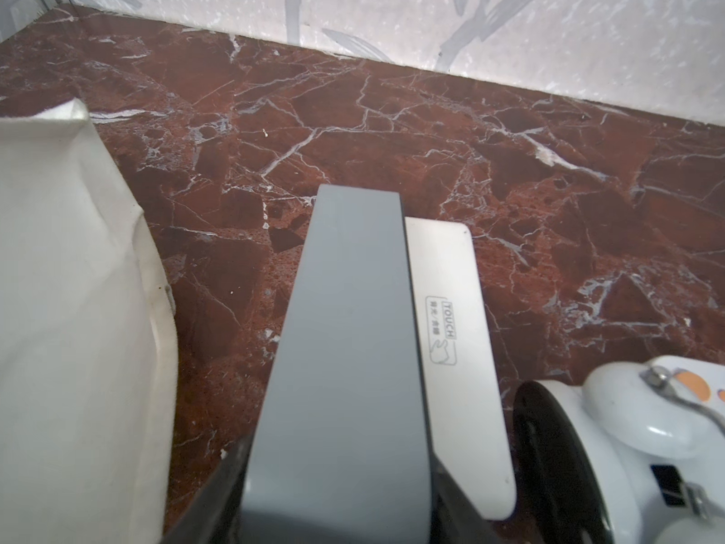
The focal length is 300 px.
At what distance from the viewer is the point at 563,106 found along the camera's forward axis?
362 mm

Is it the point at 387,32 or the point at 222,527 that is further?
the point at 387,32

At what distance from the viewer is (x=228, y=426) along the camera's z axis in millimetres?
180

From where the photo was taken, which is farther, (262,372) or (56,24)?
(56,24)

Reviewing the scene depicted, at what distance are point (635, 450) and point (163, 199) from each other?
329 mm

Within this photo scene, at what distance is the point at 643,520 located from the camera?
0.374 feet

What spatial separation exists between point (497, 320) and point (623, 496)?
0.408 ft

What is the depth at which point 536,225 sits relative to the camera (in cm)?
28.1

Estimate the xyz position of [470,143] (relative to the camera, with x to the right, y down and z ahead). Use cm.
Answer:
(10.6, -12.1, 32.3)

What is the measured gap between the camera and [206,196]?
0.855ft

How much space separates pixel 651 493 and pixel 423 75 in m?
0.383

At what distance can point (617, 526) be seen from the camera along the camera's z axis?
0.114m

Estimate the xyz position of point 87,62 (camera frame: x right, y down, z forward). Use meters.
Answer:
(-0.338, -0.240, 0.338)

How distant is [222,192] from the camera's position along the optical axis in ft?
0.865

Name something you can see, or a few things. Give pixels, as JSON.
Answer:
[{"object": "grey-and-white alarm clock", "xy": [355, 329]}]

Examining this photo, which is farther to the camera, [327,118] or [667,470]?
[327,118]

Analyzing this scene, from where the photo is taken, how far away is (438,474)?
76 mm

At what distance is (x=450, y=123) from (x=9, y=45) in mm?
557
